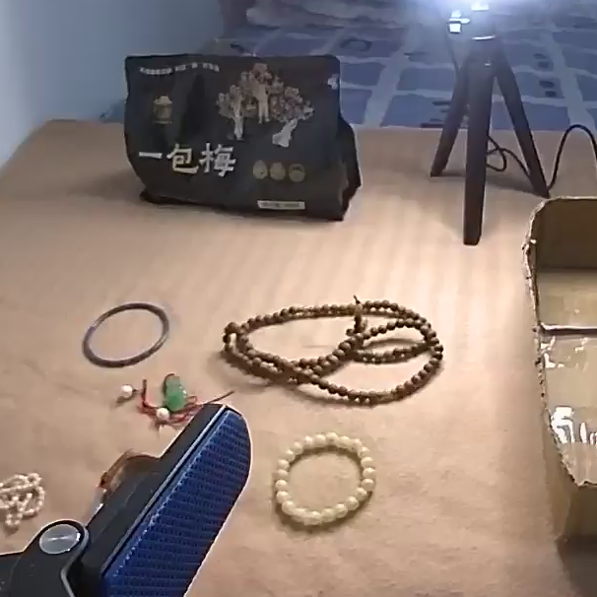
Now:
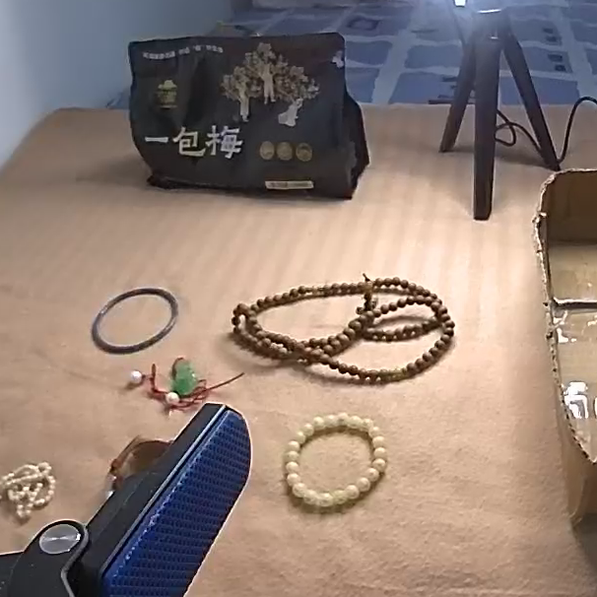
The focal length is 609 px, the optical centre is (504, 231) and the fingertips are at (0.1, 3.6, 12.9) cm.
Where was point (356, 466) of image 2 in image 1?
[345, 486]
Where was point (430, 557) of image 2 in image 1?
[417, 576]
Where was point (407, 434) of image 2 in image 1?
[395, 455]
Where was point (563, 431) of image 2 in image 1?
[549, 456]
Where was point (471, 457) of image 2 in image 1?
[458, 479]
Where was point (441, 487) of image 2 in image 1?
[428, 507]
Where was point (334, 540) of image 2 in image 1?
[322, 557]
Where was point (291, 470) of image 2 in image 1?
[280, 488]
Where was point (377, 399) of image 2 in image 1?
[366, 420]
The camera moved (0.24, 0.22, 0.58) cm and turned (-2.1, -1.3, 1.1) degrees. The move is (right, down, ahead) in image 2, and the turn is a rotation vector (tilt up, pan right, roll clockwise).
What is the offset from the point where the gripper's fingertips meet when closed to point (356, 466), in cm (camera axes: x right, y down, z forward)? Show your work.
In image 1: (345, 486)
Lens distortion: too large to triangulate
Estimated depth ≈ 30.5 cm
Right of the camera ≈ -8.0 cm
Down from the camera ≈ 12.8 cm
From the fingertips = (right, down, depth) - fingertips = (-8.0, 12.8, 30.5) - (0.1, 3.6, 12.9) = (-8.1, 9.2, 17.6) cm
Would closing now pinch that exact spot? no
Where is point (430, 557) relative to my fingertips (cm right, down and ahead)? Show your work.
In image 1: (417, 576)
Lens distortion: too large to triangulate
Estimated depth ≈ 26.3 cm
Right of the camera ≈ -3.6 cm
Down from the camera ≈ 15.8 cm
From the fingertips = (right, down, depth) - fingertips = (-3.6, 15.8, 26.3) - (0.1, 3.6, 12.9) = (-3.7, 12.2, 13.4) cm
Would closing now pinch that exact spot? no
